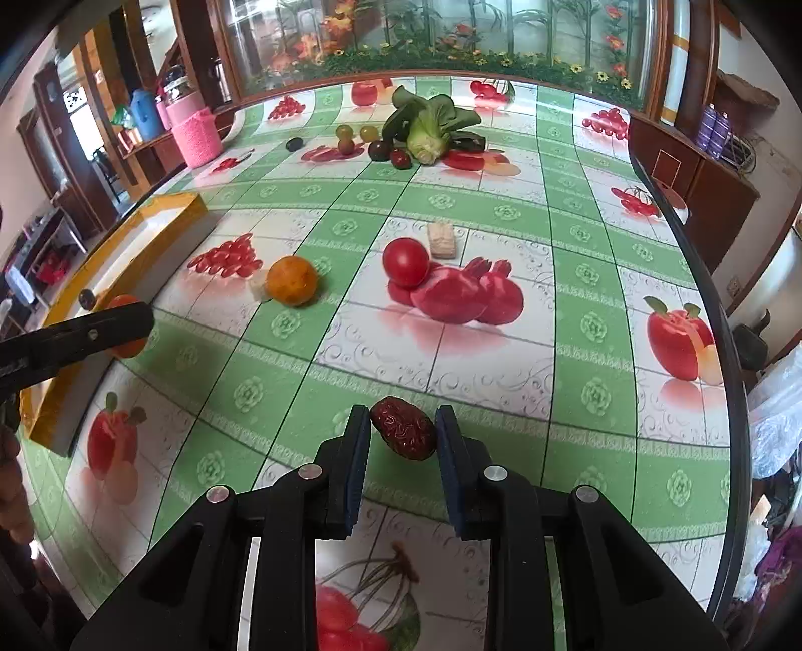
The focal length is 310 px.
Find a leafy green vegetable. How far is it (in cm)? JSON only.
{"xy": [435, 118], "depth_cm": 27.7}
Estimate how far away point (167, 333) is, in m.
0.19
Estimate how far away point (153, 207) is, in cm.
27.5
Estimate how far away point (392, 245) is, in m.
0.18
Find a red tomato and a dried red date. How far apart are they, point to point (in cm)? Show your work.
Red tomato: pixel (405, 258), depth ≈ 17.8 cm
Dried red date: pixel (405, 428), depth ≈ 11.3 cm
Gap in the image plane ≈ 8.0 cm
Depth gap = 17.8 − 11.3 = 6.5 cm
Distance = √(gap in the image plane² + depth gap²) = √(8.0² + 6.5²) = 10.3 cm
